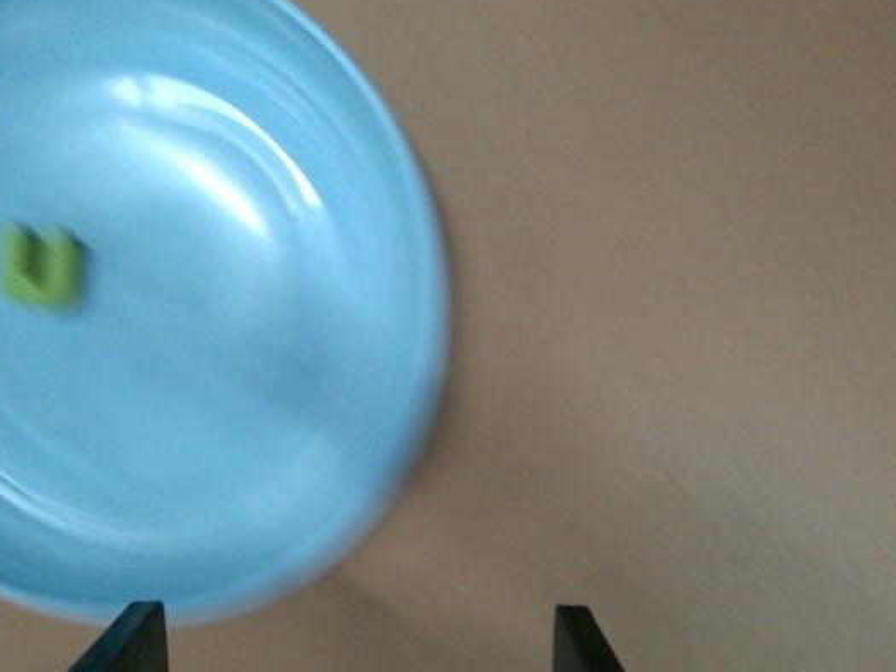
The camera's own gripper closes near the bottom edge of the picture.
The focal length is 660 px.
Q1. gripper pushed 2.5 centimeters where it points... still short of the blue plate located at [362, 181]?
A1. Yes.

